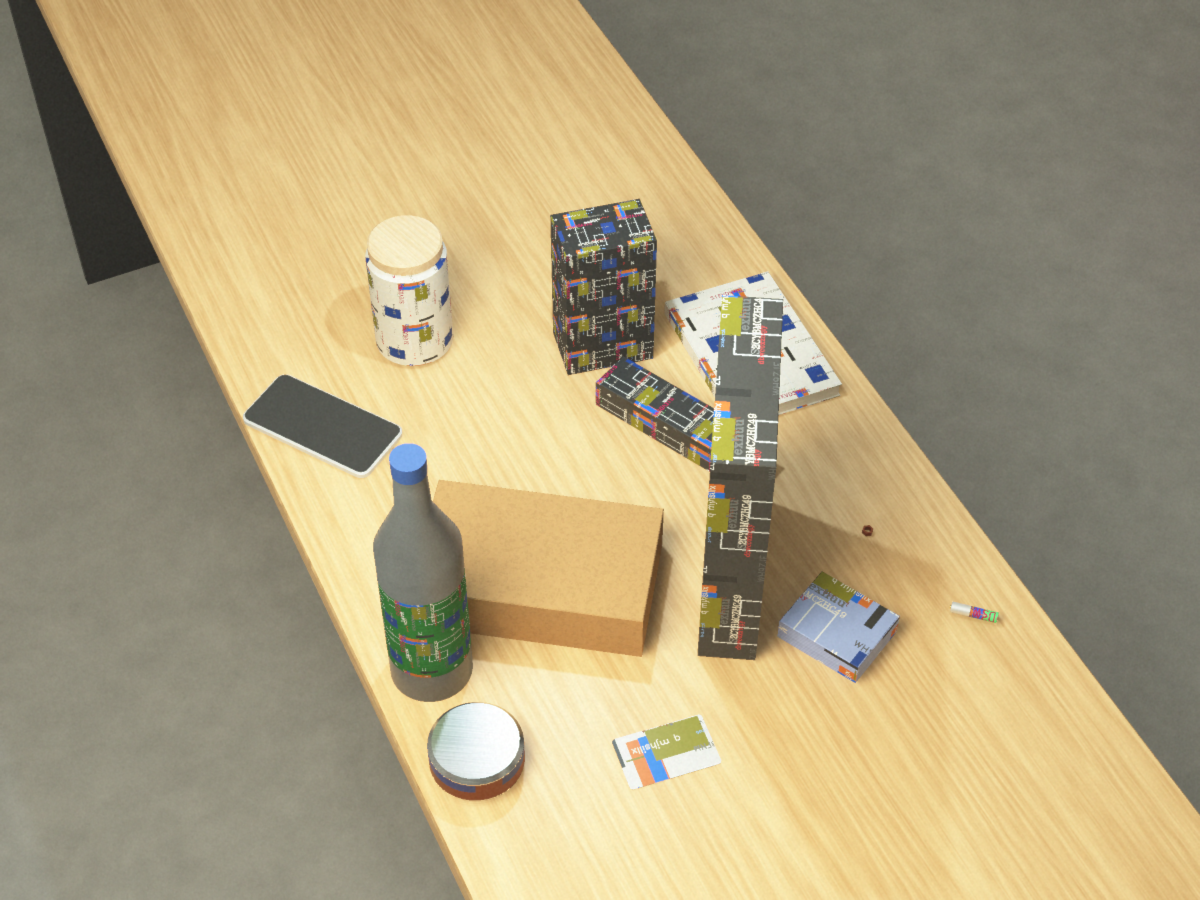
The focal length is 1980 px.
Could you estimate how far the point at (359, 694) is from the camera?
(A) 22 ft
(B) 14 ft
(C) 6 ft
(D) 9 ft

D

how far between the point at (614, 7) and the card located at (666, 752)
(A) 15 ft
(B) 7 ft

B

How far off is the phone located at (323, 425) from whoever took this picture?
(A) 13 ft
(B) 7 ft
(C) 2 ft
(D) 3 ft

B

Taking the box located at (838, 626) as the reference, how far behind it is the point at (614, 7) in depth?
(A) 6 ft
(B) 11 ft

A

